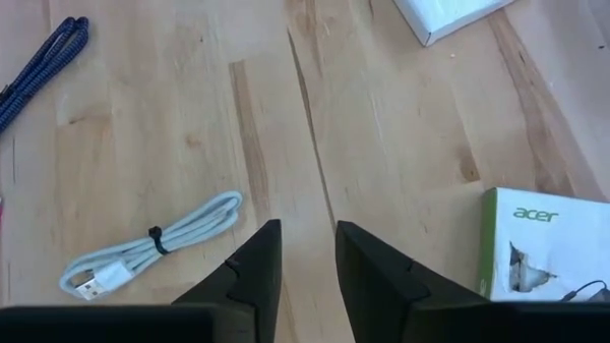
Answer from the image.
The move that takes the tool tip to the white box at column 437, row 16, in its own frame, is 79 millimetres to the right, 78 millimetres up and 117 millimetres forward.
